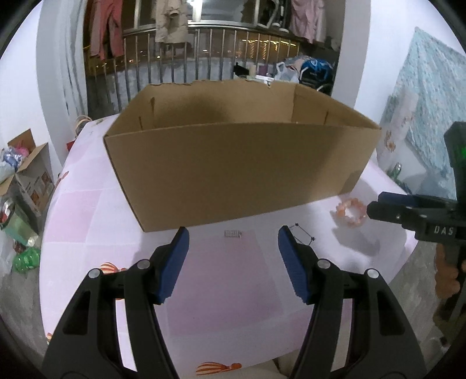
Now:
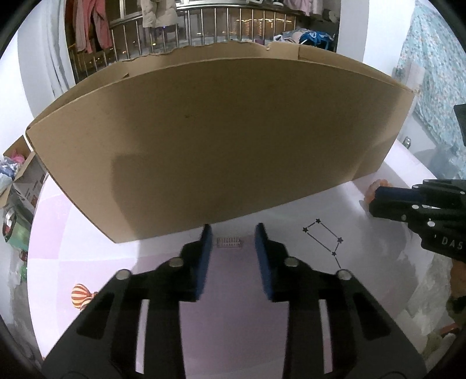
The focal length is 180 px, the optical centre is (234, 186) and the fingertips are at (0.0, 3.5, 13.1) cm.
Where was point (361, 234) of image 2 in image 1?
[330, 236]
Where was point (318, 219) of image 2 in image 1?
[296, 223]
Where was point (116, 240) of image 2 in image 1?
[145, 230]
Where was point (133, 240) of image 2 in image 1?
[159, 230]
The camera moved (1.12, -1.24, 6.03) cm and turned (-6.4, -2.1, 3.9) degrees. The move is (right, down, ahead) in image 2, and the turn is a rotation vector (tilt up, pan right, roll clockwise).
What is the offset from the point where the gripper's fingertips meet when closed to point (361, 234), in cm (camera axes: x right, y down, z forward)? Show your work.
Match in image 1: (330, 236)
Lens distortion: too large to triangulate
Depth by eye ≈ 12.9 cm
Right of the camera ≈ 11.6 cm
Down from the camera ≈ 4.4 cm
Offset = (right, down, depth) − fingertips = (11.6, 4.4, 12.9) − (0.0, 3.5, 13.1) = (11.6, 0.9, -0.2) cm
Would closing now pinch that exact spot? no
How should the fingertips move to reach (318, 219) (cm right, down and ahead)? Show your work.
Match in image 1: (296, 223)
Lens distortion: small
Without the rotation = (296, 223) rotated by (6.4, 2.1, -3.9) degrees = (304, 198)
Parallax in y = 198 − 219 = -21 px
Pixels from centre = 198 − 186 = 12 px
Depth = (focal length × move down − pixels from centre × move ahead) ÷ parallax = (180 × (-1.24) − 12 × 6.03) ÷ (-21) = (-223.2 − 72.36) ÷ (-21) = -295.56 ÷ (-21) = 14.1 cm
Right of the camera ≈ 7.3 cm
Down from the camera ≈ 2.8 cm
Offset = (right, down, depth) − fingertips = (7.3, 2.8, 14.1) − (0.0, 3.5, 13.1) = (7.3, -0.7, 1.0) cm
Would closing now pinch that exact spot? no
